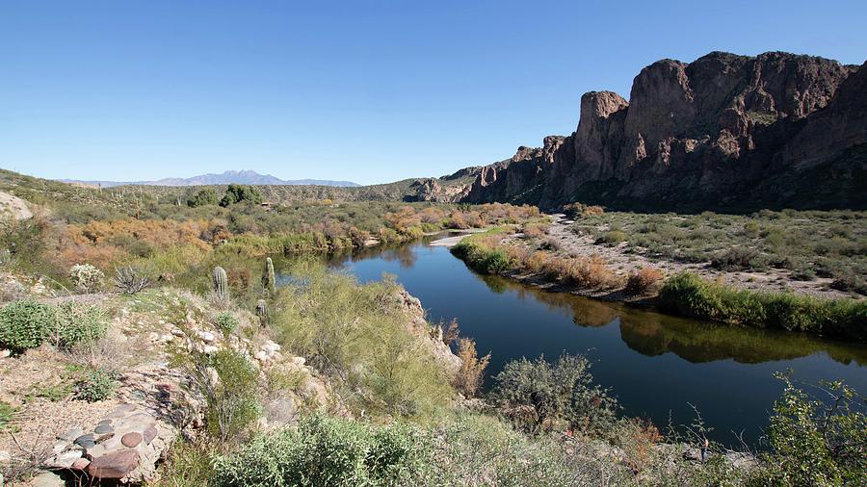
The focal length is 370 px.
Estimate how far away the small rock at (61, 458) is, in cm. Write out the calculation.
Opposite edges: (45, 466), (83, 453)
Actual size ≈ 38.5 cm
Size in pixels = sqrt((83 - 45)^2 + (466 - 453)^2) = 40 px
Distance = focal length * actual size / size in pixels = 370 * 38.5 / 40 = 356.1 cm
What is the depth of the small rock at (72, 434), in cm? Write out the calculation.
Opposite edges: (58, 440), (83, 430)
Actual size ≈ 28.9 cm
Size in pixels = sqrt((83 - 58)^2 + (440 - 430)^2) = 27 px
Distance = focal length * actual size / size in pixels = 370 * 28.9 / 27 = 396.0 cm
